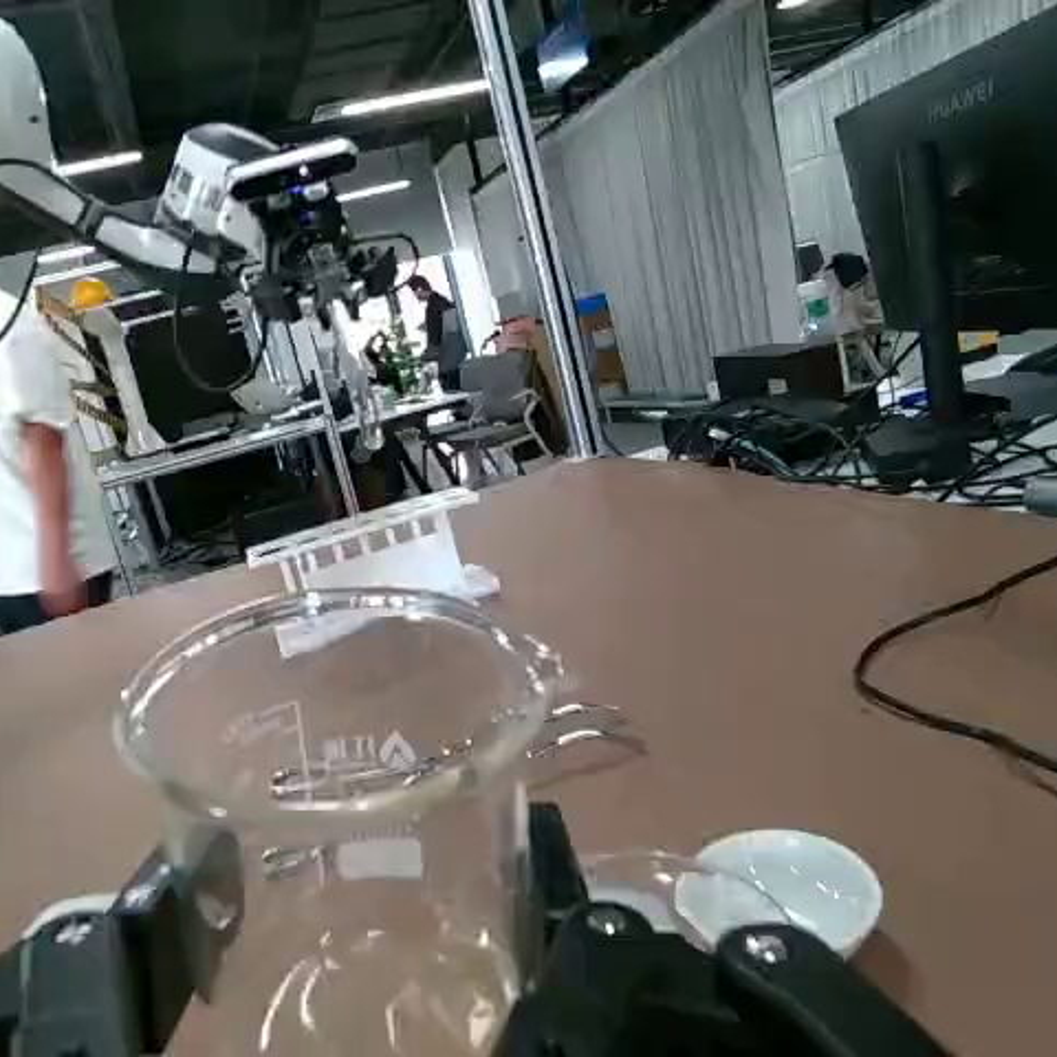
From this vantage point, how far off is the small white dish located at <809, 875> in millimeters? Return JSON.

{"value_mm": 310}

